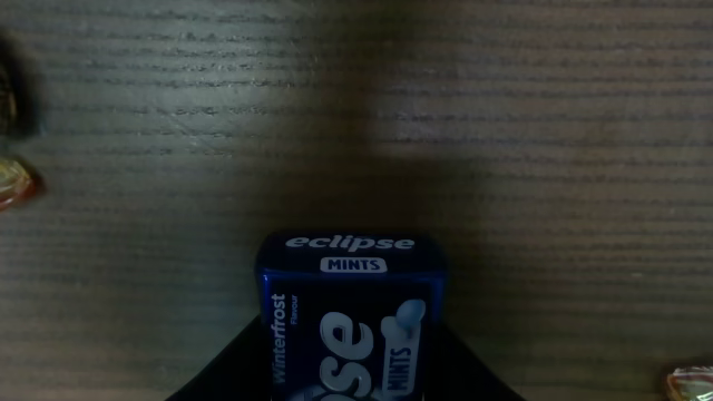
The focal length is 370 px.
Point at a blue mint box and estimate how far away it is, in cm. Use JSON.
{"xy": [350, 284], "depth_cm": 6.5}
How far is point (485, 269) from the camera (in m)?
0.093
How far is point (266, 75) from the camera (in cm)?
7.9
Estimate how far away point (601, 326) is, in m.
0.100
